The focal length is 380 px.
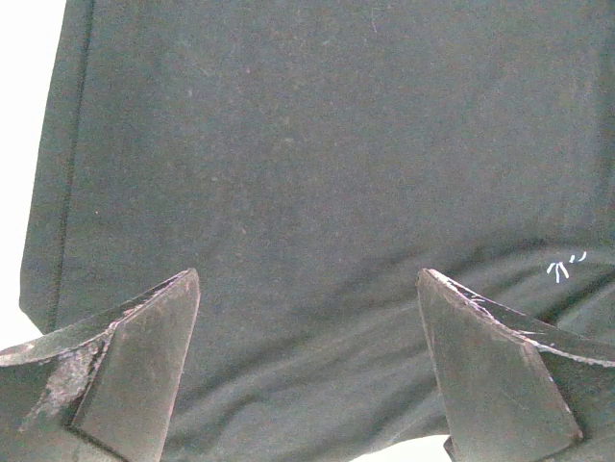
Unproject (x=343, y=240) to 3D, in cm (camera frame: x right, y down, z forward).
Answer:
(2.4, 0.6, 26.4)

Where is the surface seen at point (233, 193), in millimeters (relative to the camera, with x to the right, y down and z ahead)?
(-47, -24, 227)

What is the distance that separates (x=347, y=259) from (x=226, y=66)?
0.150 meters

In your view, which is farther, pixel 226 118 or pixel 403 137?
pixel 403 137

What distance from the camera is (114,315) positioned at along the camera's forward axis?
9.3 centimetres

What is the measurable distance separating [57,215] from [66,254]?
21mm

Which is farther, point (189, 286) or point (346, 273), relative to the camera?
point (346, 273)

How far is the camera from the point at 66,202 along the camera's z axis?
0.189 meters

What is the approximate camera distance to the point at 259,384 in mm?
240

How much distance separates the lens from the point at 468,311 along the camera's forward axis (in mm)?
98

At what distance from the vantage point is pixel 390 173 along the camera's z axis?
0.278 meters

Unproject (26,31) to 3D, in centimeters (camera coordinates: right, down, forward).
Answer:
(-13.9, -9.8, 17.6)

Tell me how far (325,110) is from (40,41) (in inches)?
6.37

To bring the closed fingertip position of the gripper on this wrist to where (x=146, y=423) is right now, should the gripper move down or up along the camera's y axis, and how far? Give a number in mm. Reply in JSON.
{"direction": "down", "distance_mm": 34}

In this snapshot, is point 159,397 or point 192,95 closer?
point 159,397

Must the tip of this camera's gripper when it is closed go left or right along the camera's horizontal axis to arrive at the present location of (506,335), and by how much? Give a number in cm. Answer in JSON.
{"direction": "right", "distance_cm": 4.5}

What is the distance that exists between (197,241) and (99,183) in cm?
6.1

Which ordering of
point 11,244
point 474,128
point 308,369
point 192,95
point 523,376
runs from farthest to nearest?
point 474,128
point 308,369
point 192,95
point 11,244
point 523,376

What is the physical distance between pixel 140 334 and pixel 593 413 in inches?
3.82

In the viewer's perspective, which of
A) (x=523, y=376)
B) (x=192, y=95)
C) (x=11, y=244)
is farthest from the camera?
(x=192, y=95)

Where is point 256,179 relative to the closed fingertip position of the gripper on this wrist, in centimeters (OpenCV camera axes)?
(-3.3, -5.1, 8.4)

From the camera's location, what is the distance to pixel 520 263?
34.3cm

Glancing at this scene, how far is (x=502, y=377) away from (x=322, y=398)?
8.04 inches

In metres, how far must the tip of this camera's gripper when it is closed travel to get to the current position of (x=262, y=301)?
0.098

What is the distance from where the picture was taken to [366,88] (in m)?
0.265

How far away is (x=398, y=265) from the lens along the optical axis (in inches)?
11.18

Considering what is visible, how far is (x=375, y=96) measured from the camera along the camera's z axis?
26.8 centimetres
